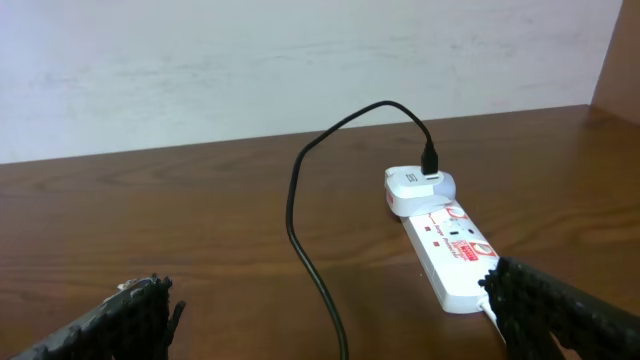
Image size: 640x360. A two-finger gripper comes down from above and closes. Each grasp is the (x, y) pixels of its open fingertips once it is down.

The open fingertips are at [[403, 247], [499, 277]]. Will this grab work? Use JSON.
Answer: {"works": true}

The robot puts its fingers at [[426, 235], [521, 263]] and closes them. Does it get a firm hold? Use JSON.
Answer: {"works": false, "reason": "finger_hits_object"}

